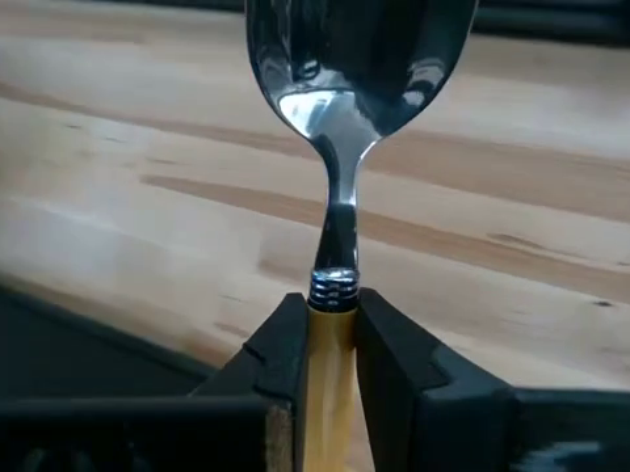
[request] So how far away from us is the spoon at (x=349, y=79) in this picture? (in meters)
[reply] 0.089 metres
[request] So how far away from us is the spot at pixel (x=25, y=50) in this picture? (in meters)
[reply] 0.367 metres
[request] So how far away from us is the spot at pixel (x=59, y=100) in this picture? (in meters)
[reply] 0.355 metres
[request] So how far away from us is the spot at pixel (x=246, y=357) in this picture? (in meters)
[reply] 0.069 metres
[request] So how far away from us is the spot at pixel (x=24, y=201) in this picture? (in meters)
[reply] 0.361 metres
